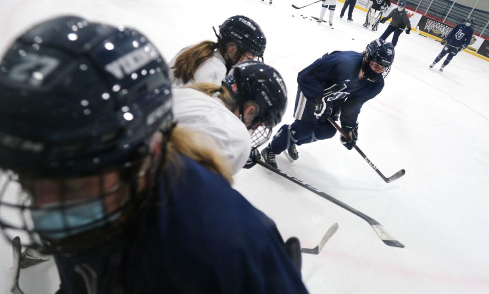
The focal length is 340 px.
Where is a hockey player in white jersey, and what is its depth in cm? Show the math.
Location: (235, 109)
Endpoints: (179, 124), (286, 96)
Size in the image = sqrt((286 - 179)**2 + (124 - 96)**2) = 111 px
Actual size ~ 46.7 cm
Distance = focal length * actual size / size in the image = 340 * 46.7 / 111 = 143.0 cm
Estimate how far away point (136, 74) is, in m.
0.714
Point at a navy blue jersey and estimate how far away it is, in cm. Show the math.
Location: (339, 83)
Endpoints: (306, 67), (371, 98)
Size in the image = sqrt((371 - 306)**2 + (98 - 67)**2) = 72 px
Actual size ~ 52.6 cm
Distance = focal length * actual size / size in the image = 340 * 52.6 / 72 = 248.4 cm
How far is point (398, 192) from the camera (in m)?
2.766
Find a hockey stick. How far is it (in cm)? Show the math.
Location: (335, 201)
Endpoints: (258, 160), (403, 245)
Size in the image = sqrt((403 - 258)**2 + (245 - 160)**2) = 168 px
Actual size ~ 102.6 cm
Distance = focal length * actual size / size in the image = 340 * 102.6 / 168 = 207.6 cm
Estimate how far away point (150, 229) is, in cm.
74.0
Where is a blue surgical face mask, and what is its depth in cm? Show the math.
Location: (69, 219)
Endpoints: (34, 225), (113, 217)
Size in the image = sqrt((113 - 34)**2 + (225 - 217)**2) = 79 px
Actual size ~ 16.7 cm
Distance = focal length * actual size / size in the image = 340 * 16.7 / 79 = 71.9 cm
